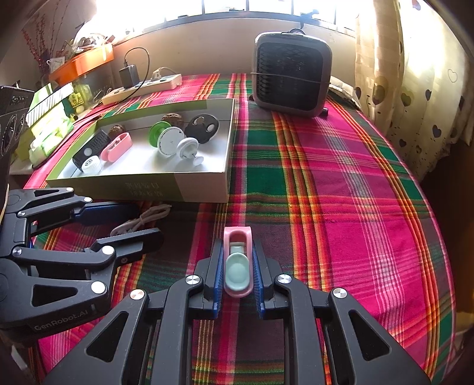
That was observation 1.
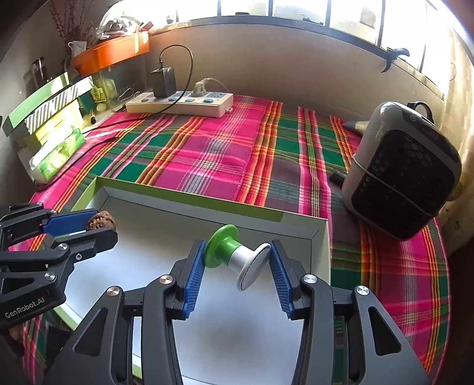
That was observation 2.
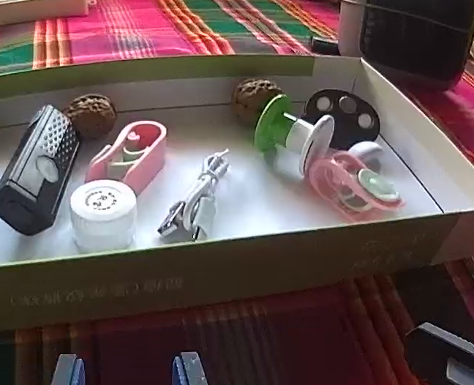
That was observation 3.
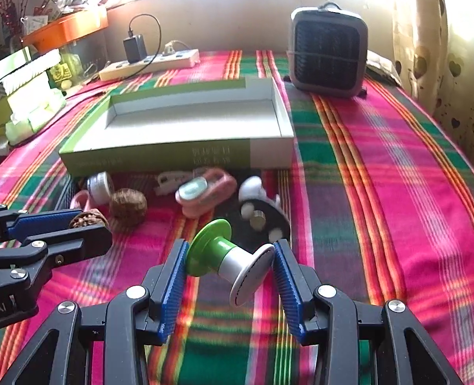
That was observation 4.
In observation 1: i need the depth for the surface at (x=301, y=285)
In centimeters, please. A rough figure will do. 7
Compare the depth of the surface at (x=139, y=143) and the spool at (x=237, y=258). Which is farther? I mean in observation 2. surface at (x=139, y=143)
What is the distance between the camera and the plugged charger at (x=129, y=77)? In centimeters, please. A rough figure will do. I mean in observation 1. 36
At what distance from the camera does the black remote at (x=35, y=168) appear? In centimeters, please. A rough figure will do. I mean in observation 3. 17
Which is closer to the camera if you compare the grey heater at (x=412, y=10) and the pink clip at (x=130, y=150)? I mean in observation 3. pink clip
